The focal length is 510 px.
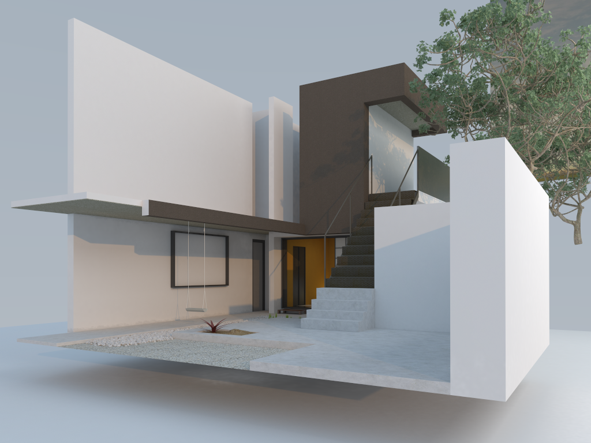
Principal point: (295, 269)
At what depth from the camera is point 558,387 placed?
25.9ft

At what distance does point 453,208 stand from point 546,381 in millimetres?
5043

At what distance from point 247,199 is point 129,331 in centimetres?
580

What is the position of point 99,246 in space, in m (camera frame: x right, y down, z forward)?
(-3.79, -0.46, 9.86)

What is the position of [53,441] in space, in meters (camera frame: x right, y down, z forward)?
(-2.56, 1.82, 5.40)

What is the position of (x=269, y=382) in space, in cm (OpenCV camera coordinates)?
(-42, 184, 827)

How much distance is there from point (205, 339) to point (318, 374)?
135 inches

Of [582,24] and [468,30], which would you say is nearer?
[468,30]

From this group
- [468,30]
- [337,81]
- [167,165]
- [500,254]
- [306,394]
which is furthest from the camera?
[337,81]

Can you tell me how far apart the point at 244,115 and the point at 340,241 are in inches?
172

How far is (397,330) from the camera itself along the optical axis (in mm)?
9022

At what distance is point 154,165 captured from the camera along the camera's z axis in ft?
36.4

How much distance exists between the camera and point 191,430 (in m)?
5.77

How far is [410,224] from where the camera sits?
9.14 meters

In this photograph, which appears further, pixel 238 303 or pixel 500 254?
pixel 238 303

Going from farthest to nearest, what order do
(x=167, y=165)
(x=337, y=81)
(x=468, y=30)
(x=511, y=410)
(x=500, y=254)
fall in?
(x=337, y=81) > (x=167, y=165) > (x=468, y=30) > (x=511, y=410) > (x=500, y=254)

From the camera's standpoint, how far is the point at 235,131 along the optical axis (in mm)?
13529

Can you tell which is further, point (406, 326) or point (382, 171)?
point (382, 171)

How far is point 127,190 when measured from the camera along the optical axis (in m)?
10.5

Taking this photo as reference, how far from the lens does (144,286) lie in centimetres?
1083

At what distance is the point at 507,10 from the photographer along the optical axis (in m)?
7.98

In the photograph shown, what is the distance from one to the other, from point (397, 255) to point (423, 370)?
13.5ft

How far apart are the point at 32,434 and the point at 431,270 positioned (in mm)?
6495
